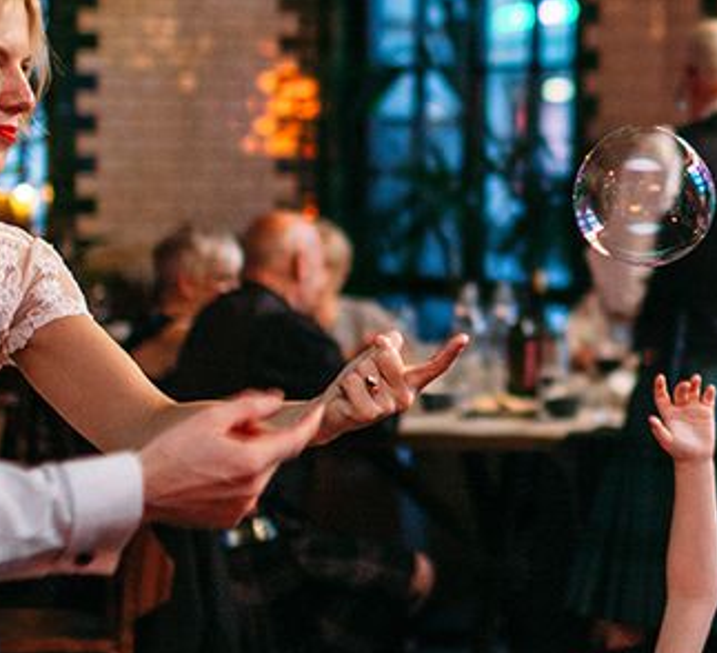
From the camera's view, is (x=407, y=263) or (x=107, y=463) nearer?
(x=107, y=463)

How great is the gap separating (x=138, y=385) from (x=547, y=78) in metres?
5.63

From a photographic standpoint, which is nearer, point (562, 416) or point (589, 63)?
point (562, 416)

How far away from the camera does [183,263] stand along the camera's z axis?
5367 millimetres

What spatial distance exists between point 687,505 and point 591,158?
2.07 feet

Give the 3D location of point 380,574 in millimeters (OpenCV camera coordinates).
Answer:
(54, 614, 5141)

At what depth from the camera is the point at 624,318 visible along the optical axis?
5852mm

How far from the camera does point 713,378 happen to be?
469cm

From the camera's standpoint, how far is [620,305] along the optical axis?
547 cm

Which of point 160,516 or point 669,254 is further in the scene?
point 669,254

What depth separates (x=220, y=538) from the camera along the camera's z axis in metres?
4.87

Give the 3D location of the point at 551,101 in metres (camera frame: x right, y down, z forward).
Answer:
(0.71, -0.83, 7.55)

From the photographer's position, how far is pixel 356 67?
8.13 metres

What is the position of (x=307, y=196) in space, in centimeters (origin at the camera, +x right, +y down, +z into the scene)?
(-20, -52, 812)

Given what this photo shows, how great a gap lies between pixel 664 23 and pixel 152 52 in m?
2.25

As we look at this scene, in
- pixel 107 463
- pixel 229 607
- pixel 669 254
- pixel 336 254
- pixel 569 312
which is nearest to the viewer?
pixel 107 463

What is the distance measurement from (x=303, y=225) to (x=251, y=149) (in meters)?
3.00

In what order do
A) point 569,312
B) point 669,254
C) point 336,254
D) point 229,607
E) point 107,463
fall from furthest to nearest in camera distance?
point 569,312, point 336,254, point 229,607, point 669,254, point 107,463

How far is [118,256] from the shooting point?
26.4 ft

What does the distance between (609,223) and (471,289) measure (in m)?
3.47

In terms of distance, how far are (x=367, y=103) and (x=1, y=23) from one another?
5.82 meters

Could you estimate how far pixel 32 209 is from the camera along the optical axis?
8.25m

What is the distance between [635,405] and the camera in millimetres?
4765
